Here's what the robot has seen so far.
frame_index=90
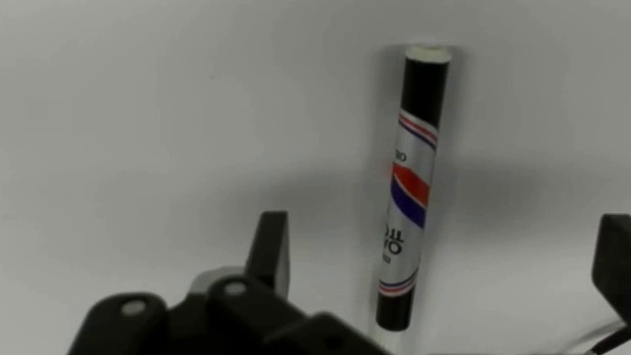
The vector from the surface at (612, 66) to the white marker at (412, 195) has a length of 8.9 centimeters.
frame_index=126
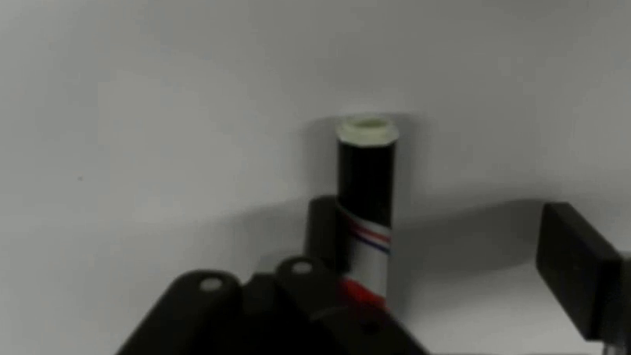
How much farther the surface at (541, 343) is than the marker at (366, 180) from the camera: 4.0 centimeters.
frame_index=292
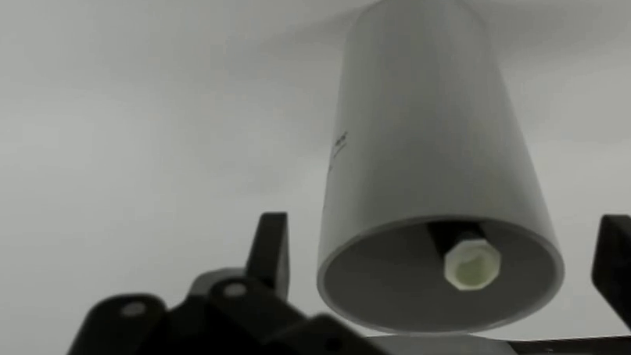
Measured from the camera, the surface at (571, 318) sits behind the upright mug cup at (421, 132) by 30.3 centimeters.
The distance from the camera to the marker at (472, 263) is 16.5 centimeters.
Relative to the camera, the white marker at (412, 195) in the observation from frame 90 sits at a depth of 21.7 centimeters.
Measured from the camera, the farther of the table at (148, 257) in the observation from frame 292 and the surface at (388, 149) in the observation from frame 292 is the table at (148, 257) in the observation from frame 292.
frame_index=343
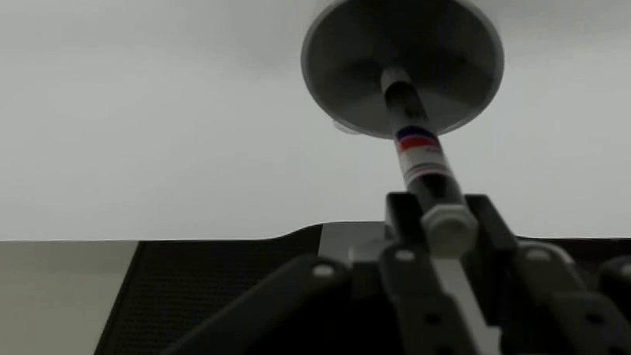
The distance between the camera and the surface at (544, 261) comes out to 12.4 centimeters.
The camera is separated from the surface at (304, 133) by 46.7 centimeters.
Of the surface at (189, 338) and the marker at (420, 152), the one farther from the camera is the marker at (420, 152).
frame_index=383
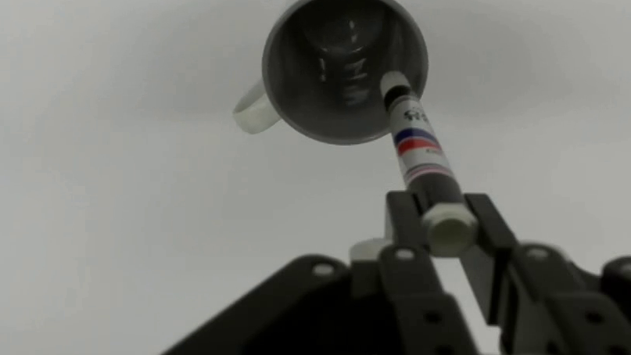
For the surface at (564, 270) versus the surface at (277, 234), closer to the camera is the surface at (564, 270).
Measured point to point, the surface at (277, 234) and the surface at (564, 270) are 39.1 centimeters apart.
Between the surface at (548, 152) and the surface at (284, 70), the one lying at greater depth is the surface at (548, 152).
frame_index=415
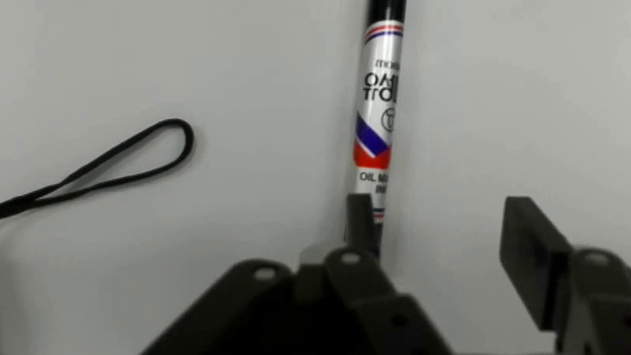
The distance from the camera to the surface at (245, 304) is 11.0 centimeters.
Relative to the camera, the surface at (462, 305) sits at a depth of 24.4 centimeters.
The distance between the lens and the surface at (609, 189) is 24.1 centimeters.
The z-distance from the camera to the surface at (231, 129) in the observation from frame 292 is 33.4 centimeters.
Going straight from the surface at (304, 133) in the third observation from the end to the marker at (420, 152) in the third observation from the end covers 29.4 centimeters.
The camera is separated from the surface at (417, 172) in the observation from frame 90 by 21.3 centimeters.
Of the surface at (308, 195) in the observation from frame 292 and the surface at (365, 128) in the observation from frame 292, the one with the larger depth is the surface at (308, 195) in the observation from frame 292.
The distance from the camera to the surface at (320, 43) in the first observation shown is 21.1 centimeters.
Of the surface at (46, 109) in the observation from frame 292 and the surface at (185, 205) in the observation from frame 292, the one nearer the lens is the surface at (46, 109) in the observation from frame 292.
